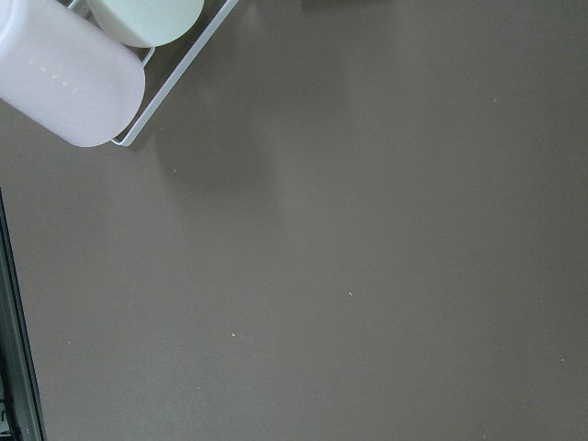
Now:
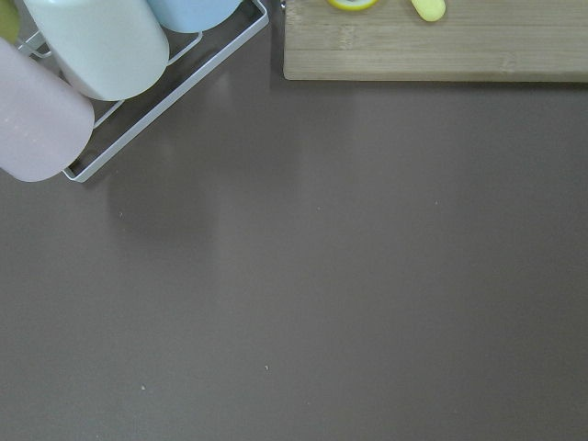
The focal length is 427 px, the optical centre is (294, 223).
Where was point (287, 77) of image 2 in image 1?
out of view
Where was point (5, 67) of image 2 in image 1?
[53, 23]
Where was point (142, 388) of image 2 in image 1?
[232, 335]
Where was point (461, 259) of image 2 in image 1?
[529, 153]
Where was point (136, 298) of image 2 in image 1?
[208, 251]
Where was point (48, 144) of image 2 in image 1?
[108, 103]
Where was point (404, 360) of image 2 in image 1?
[484, 263]
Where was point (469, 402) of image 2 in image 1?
[553, 291]
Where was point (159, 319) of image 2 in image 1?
[235, 267]
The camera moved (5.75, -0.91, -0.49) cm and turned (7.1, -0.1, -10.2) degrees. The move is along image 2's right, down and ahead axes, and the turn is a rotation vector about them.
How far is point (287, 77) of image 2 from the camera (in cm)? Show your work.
In image 1: out of view, so can't triangulate
Estimated depth ≈ 37.4 cm
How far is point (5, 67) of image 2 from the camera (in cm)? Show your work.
In image 1: (53, 23)
Lens distortion: small
Corrected for the turn = (53, 23) rotated by (-7.1, 0.1, 10.2) degrees = (99, 48)
Disparity in x = 99 - 5 = 94 px
Pixels from centre = 99 - 294 = -195 px
Depth = (focal length * move right - pixels from centre * move ahead) / disparity = (427 * 5.75 - (-195) * (-0.49)) / 94 = (2455.25 - 95.55) / 94 = 2359.7 / 94 = 25.1 cm
